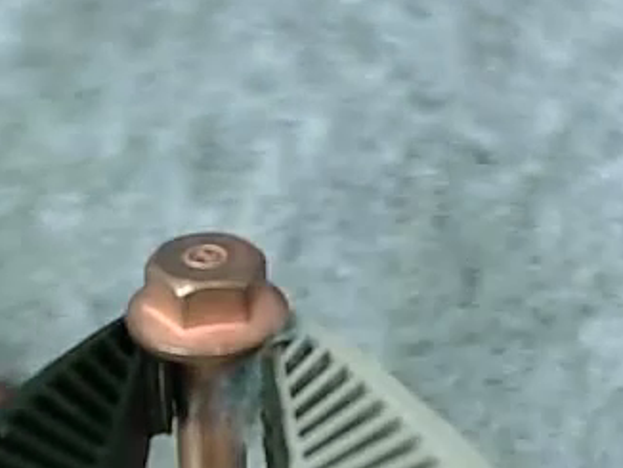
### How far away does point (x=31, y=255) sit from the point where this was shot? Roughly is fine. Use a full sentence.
From the viewpoint of this photo, point (x=31, y=255) is 0.15 m away.

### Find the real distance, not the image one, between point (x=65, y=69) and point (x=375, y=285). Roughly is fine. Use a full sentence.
The vector from point (x=65, y=69) to point (x=375, y=285) has a length of 0.06 m.

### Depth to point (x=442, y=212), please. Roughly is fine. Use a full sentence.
The camera sees point (x=442, y=212) at a depth of 0.15 m.

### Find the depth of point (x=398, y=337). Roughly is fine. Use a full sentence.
The camera sees point (x=398, y=337) at a depth of 0.15 m.

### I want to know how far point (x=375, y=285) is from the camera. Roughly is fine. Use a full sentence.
The distance between the lens and point (x=375, y=285) is 0.15 m.

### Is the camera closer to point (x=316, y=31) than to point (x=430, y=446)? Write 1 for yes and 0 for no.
0

